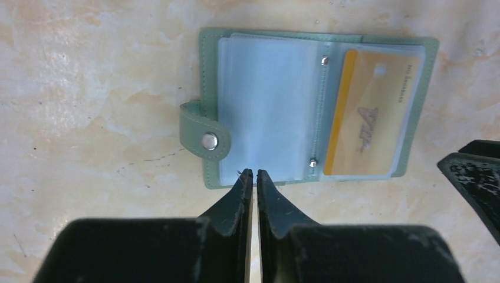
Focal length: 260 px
The real-world width of the card holder located at [290, 82] is close to 105 millimeters.
The estimate for the length of the orange-yellow credit card is 90 millimeters.
The Euclidean distance from the card holder located at [290, 82] to the orange-yellow credit card located at [379, 73] measures 61 millimeters.
The distance between the lens and the orange-yellow credit card is 171 millimeters.
